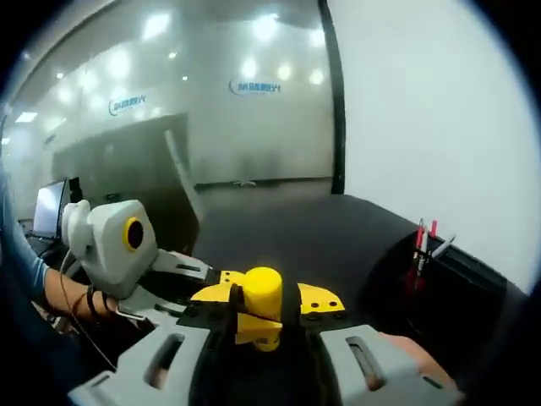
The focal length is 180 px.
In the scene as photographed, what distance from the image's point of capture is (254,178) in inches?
33.31

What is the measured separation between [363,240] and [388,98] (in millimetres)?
561

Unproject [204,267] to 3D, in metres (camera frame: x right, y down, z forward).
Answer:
(-0.065, 0.066, 0.162)

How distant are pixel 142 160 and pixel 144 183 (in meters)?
0.114

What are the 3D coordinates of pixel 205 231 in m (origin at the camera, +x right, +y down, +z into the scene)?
(-0.182, 0.084, 0.491)

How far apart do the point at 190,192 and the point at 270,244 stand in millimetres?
559

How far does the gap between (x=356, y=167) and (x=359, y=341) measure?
2.854 feet

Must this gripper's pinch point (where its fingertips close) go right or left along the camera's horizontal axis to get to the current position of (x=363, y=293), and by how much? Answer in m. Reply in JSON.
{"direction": "right", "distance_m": 0.139}

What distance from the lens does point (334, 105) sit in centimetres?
80.0

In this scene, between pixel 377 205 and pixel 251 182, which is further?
pixel 251 182

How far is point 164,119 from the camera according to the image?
663 mm

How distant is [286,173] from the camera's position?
870mm

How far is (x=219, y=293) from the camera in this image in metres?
0.088

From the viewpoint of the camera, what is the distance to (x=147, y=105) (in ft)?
2.012

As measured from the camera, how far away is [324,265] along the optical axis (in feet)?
1.089

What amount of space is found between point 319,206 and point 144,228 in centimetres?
64.2

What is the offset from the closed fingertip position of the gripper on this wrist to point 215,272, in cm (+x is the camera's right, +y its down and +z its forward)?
(-6.5, 1.5, 3.5)

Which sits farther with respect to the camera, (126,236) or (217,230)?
(217,230)

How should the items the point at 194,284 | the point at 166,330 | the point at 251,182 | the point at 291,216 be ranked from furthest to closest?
the point at 251,182, the point at 291,216, the point at 194,284, the point at 166,330

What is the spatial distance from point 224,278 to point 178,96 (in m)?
0.835

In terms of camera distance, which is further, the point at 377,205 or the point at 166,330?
the point at 377,205

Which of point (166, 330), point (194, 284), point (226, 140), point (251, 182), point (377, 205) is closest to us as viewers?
point (166, 330)

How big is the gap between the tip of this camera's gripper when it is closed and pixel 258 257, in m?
0.250

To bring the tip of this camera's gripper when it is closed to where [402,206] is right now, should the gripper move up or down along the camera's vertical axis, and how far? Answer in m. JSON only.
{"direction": "up", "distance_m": 0.038}

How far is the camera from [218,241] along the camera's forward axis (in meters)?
0.437

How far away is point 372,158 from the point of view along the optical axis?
67.2 centimetres

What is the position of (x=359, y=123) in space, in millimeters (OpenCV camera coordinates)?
(427, -369, 706)
